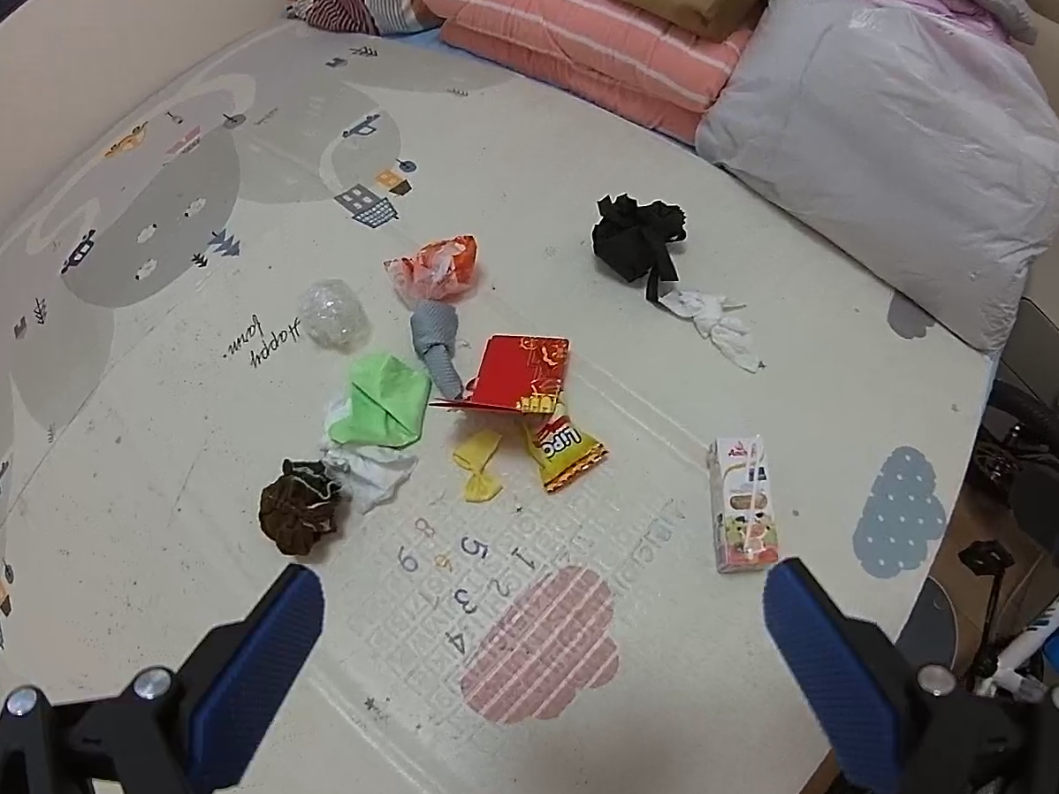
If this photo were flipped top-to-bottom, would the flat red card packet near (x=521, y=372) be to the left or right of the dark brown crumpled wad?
right
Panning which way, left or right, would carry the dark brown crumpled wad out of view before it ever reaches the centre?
right
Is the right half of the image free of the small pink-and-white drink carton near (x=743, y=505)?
no
